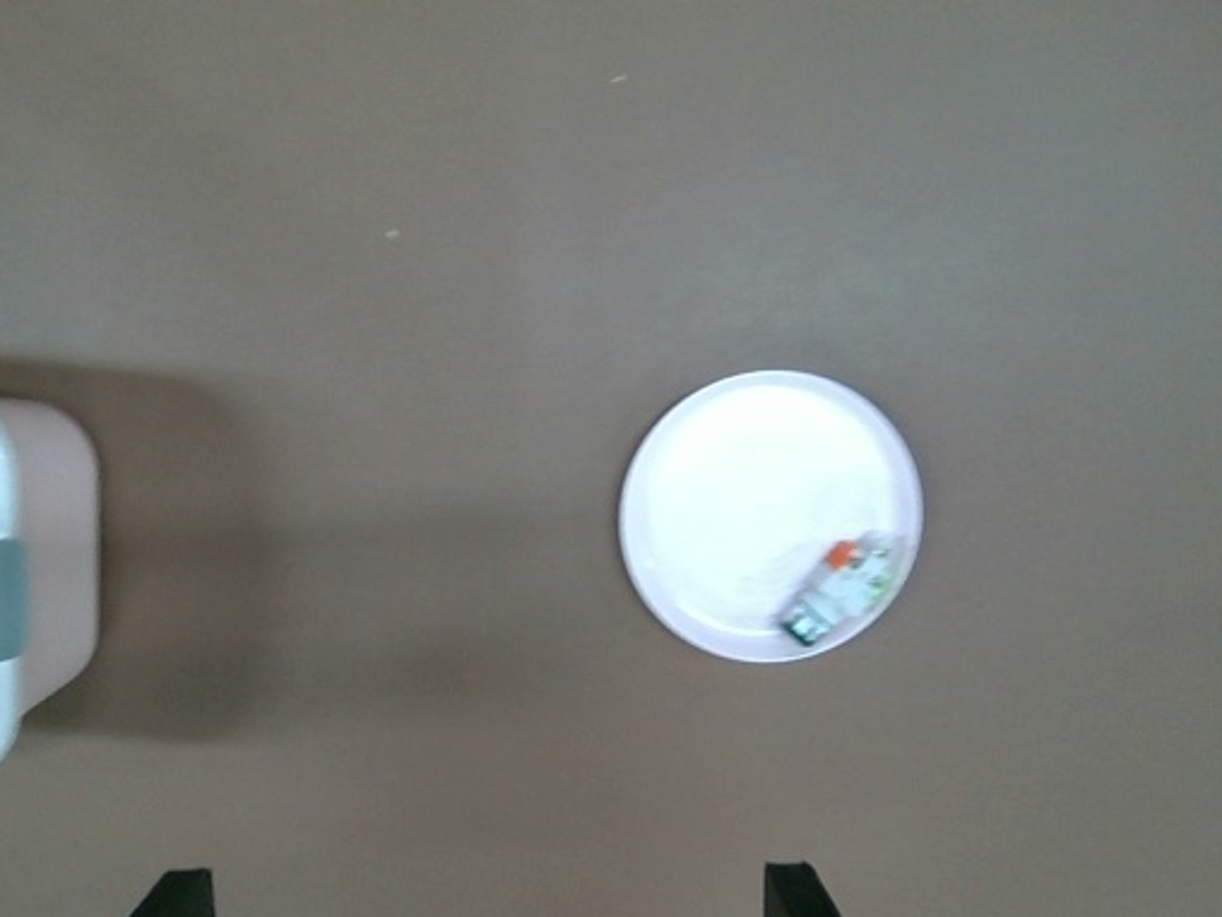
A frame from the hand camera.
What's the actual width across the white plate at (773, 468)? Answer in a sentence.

The white plate at (773, 468) has a width of 0.188m.

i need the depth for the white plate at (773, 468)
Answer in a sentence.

The camera sees the white plate at (773, 468) at a depth of 0.593m.

